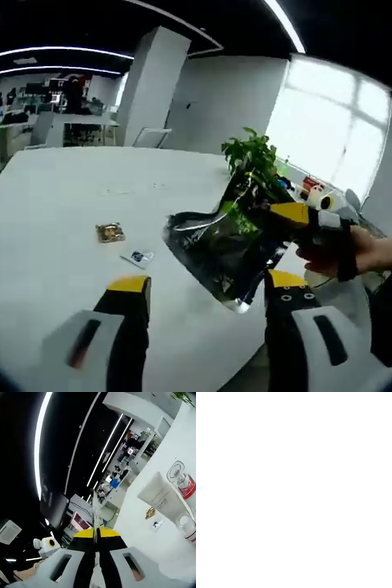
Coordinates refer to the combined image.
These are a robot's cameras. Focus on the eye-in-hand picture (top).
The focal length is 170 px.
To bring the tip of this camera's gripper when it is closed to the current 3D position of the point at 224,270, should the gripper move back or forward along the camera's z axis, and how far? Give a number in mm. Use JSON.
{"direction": "forward", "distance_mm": 22}

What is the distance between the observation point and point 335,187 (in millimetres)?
1774

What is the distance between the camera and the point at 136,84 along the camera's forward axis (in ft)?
7.422

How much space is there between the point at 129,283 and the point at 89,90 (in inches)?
234.84

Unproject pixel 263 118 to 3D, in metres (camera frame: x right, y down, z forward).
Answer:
(1.043, -1.208, 2.354)

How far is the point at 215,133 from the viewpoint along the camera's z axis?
296.8 centimetres

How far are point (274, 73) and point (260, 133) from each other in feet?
3.667

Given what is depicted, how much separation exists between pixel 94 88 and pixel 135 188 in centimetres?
549.6

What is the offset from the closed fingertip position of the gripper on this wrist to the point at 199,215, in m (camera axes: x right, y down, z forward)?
(0.001, -0.031, 0.041)

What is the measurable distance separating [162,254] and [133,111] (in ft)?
9.085

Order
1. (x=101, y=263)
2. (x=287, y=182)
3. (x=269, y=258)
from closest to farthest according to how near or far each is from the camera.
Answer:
(x=269, y=258), (x=101, y=263), (x=287, y=182)

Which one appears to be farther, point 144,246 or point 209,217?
point 144,246

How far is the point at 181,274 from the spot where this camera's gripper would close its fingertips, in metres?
0.241

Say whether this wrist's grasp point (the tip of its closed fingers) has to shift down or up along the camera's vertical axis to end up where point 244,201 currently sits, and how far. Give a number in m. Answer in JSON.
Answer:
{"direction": "up", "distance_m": 0.044}

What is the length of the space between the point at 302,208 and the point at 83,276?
0.367 meters

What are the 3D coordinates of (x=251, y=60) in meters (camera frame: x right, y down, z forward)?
(0.965, -2.404, 2.240)

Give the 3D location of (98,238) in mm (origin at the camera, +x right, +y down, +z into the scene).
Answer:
(-225, 98, 342)

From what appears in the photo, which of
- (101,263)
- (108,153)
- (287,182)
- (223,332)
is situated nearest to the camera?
(223,332)

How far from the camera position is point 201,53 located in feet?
9.350

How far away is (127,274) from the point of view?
0.957 feet

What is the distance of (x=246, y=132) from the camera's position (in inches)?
101.57

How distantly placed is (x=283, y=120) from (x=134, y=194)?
2483mm

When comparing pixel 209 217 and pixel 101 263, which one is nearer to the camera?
pixel 209 217

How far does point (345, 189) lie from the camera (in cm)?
166.5

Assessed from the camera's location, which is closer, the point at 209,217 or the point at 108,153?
the point at 209,217

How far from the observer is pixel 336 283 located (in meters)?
0.242

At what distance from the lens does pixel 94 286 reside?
23.7cm
